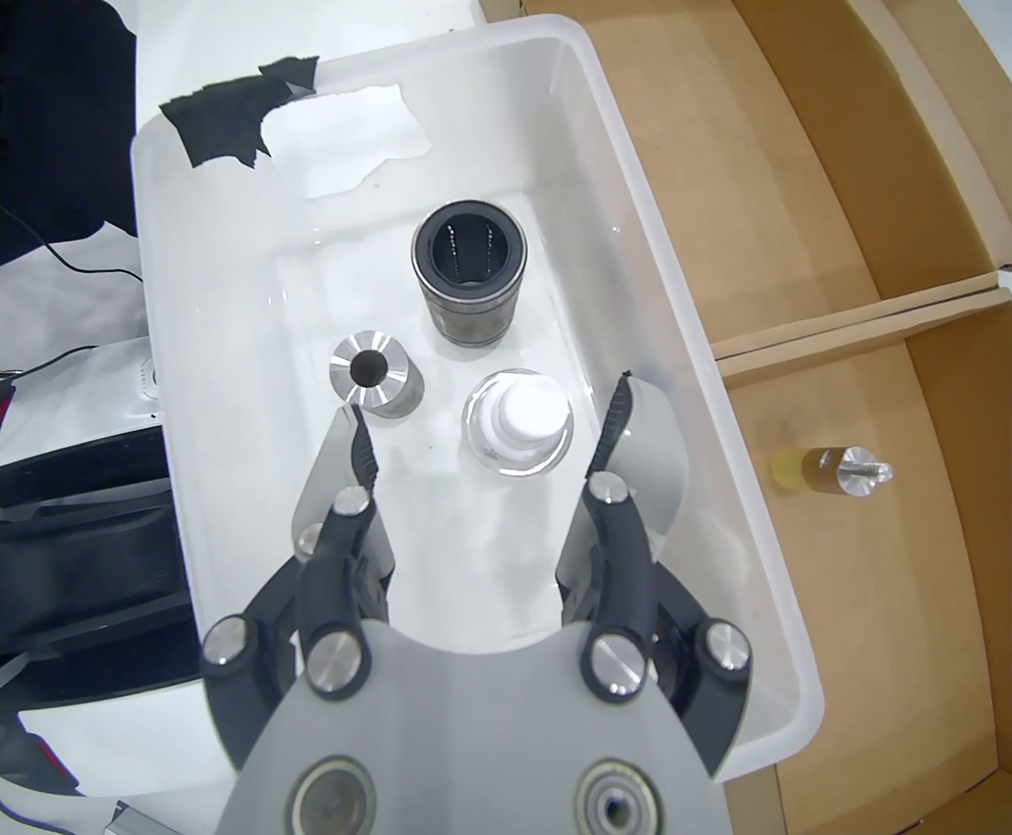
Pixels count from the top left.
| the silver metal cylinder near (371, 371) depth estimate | 180mm |
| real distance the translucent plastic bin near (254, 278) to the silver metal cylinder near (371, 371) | 120mm |
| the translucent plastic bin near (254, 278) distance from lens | 229mm |
